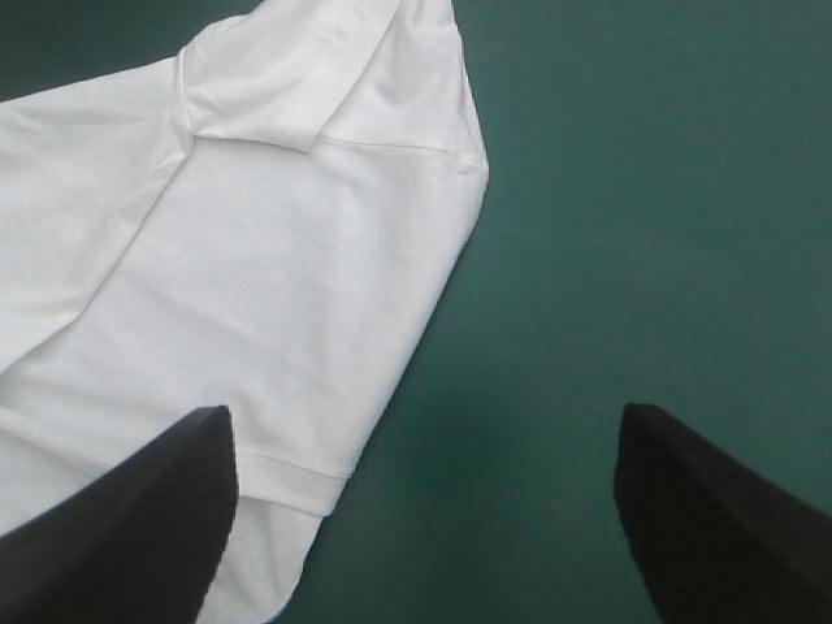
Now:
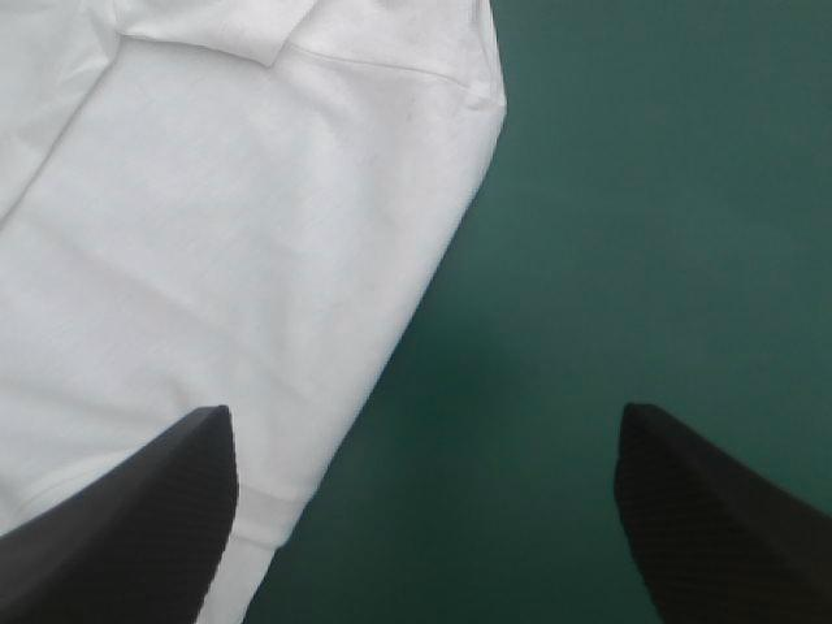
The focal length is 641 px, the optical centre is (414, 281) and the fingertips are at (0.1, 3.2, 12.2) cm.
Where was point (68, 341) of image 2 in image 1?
[156, 366]
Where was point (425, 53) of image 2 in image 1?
[424, 135]
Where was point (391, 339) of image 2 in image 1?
[409, 347]
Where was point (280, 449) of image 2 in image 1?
[323, 436]
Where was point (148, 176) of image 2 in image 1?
[216, 238]
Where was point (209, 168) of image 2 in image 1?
[263, 230]
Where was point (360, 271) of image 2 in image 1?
[382, 298]
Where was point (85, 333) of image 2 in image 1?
[169, 360]
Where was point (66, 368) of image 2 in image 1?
[155, 388]
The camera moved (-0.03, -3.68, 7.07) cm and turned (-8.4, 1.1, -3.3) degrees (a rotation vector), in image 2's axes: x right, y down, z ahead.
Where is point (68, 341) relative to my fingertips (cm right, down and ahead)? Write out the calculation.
Match in image 1: (156, 366)
Lens distortion: small
Corrected for the turn = (156, 366) rotated by (8.4, -1.1, 3.3) degrees = (142, 257)
Disparity in y = 257 - 341 = -84 px
Pixels from centre = 257 - 281 = -24 px
Depth = (focal length * move down - pixels from centre * move ahead) / disparity = (641 * (-3.68) - (-24) * 7.07) / (-84) = (-2358.88 - (-169.68)) / (-84) = -2189.2 / (-84) = 26.1 cm
Right of the camera = (x - centre x) * depth / focal length = (68 - 414) * 26.1 / 641 = -14.1 cm
Down from the camera = (y - centre y) * depth / focal length = (341 - 281) * 26.1 / 641 = 2.4 cm
From the fingertips = (right, down, depth) - fingertips = (-14.1, 2.4, 26.1) - (0.1, 3.2, 12.2) = (-14.2, -0.8, 13.9) cm
Would the fingertips close on that exact spot? no
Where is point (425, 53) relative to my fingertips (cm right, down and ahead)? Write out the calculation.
Match in image 1: (424, 135)
Lens distortion: small, but the parallax is too slight for a reliable depth
Estimated depth ~ 27.1 cm
Right of the camera = (x - centre x) * depth / focal length = (425 - 414) * 27.1 / 641 = 0.5 cm
Down from the camera = (y - centre y) * depth / focal length = (53 - 281) * 27.1 / 641 = -9.6 cm
From the fingertips = (right, down, depth) - fingertips = (0.5, -9.6, 27.1) - (0.1, 3.2, 12.2) = (0.4, -12.8, 14.9) cm
Would the fingertips close on that exact spot? no
